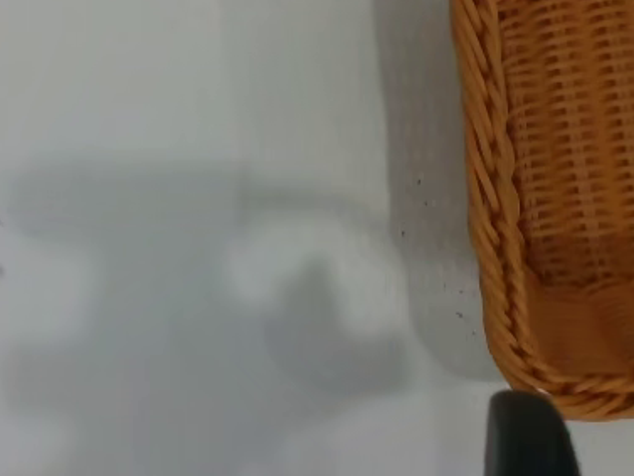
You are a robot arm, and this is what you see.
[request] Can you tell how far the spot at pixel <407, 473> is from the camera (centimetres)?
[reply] Around 43.1 cm.
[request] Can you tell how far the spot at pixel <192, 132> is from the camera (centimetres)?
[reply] Around 42.1 cm.
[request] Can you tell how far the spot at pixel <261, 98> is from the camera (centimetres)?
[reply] Around 42.4 cm.
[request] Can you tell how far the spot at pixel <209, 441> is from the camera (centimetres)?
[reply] Around 42.2 cm.
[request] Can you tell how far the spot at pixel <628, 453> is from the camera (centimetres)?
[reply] Around 44.1 cm.
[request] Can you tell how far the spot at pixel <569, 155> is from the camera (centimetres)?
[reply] Around 42.2 cm.
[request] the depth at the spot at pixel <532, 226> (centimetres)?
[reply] Around 42.3 cm.
